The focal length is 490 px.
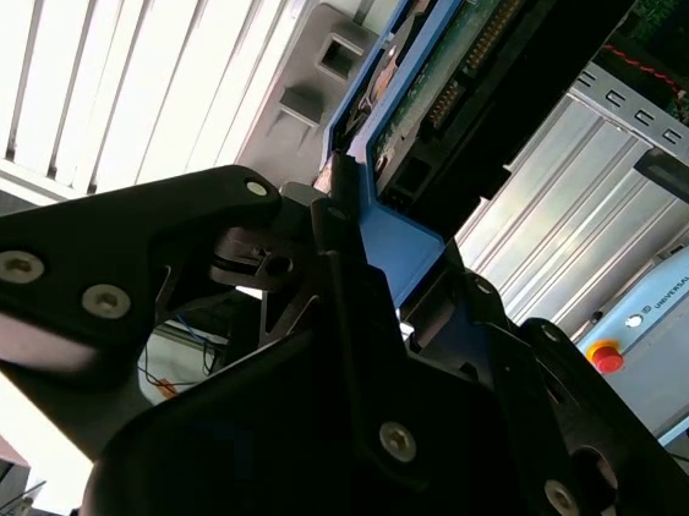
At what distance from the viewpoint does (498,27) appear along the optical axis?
10.9 centimetres

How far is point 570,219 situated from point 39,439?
0.507 m

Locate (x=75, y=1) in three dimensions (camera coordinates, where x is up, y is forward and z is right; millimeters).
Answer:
(211, 389, -221)

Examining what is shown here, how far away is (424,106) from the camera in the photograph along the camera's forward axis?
0.128m

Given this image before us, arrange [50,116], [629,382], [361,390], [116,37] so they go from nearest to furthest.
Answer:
[361,390]
[116,37]
[50,116]
[629,382]

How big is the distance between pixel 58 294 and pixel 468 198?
0.317 feet

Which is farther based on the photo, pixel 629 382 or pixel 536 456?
pixel 629 382

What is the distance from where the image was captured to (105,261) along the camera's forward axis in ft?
0.252

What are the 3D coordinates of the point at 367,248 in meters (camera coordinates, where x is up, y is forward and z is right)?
(0.003, 0.135, 0.007)

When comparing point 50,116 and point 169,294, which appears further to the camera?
point 50,116

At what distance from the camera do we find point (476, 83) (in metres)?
0.114

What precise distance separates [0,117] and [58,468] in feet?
1.627

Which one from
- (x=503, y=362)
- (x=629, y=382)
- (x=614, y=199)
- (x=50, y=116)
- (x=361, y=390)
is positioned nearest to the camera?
(x=361, y=390)

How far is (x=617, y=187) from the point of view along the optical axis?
1.539ft

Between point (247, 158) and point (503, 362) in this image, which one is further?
point (247, 158)

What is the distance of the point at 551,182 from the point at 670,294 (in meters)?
0.172

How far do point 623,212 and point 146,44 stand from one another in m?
0.479

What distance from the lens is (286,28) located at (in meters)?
0.398

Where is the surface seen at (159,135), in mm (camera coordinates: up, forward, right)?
(115, 450, -173)

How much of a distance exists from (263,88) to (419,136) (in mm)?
334

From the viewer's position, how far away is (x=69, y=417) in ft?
0.218

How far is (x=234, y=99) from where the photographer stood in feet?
1.413

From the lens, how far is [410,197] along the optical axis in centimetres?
13.1
